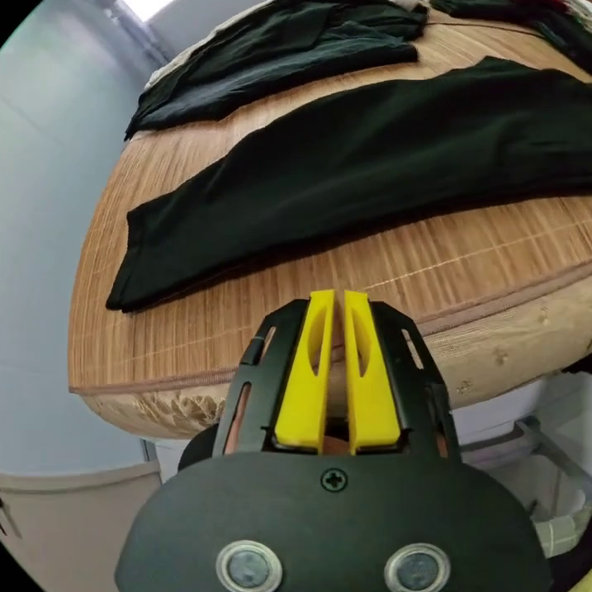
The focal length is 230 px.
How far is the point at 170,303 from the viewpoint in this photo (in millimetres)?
373

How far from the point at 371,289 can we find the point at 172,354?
12.18 inches

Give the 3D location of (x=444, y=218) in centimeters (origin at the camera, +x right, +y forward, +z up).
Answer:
(16.5, 22.0, 9.0)

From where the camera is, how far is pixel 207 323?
12.72 inches

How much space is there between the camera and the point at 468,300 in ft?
0.612

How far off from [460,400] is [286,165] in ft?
1.271

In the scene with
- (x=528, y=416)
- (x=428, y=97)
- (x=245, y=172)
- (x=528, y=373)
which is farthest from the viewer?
(x=528, y=416)

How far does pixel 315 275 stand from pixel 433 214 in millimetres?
157

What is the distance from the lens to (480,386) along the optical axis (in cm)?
19.1

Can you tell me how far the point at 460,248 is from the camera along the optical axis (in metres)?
0.204

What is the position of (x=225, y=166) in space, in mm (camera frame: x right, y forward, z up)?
(-122, 349, 213)

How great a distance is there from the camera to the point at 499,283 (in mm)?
176

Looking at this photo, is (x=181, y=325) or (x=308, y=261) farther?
(x=181, y=325)

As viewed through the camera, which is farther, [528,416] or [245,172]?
[528,416]

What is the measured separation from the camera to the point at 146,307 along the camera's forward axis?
1.319 ft

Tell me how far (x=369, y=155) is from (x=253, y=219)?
178 millimetres

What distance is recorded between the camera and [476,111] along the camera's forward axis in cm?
20.1

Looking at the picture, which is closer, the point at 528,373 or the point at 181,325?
the point at 528,373

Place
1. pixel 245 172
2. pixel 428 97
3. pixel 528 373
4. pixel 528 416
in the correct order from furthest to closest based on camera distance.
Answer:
pixel 528 416 > pixel 245 172 > pixel 428 97 > pixel 528 373

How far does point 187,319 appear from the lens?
1.131 feet

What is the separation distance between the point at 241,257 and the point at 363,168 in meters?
0.195

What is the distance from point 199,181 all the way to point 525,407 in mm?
1304

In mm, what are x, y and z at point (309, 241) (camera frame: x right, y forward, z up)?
(15, 274, 65)
